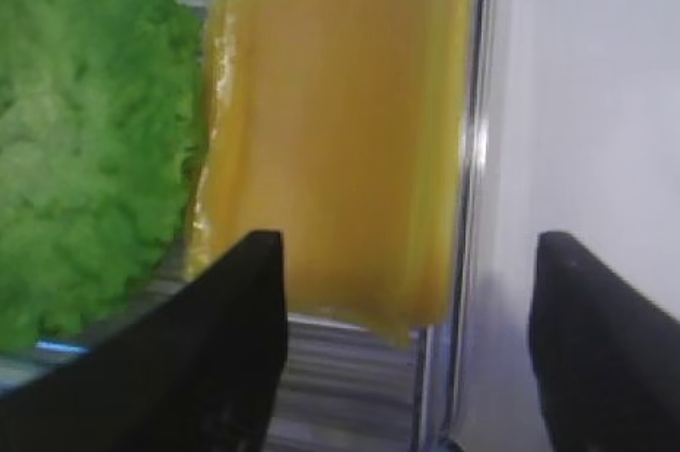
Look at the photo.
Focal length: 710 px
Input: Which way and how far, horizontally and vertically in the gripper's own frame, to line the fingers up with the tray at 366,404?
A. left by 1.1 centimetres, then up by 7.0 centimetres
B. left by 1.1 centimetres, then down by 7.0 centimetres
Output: B
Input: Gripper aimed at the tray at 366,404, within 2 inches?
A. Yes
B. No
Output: B
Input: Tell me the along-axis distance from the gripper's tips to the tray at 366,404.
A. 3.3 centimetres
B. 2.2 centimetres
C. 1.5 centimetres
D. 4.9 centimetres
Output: D
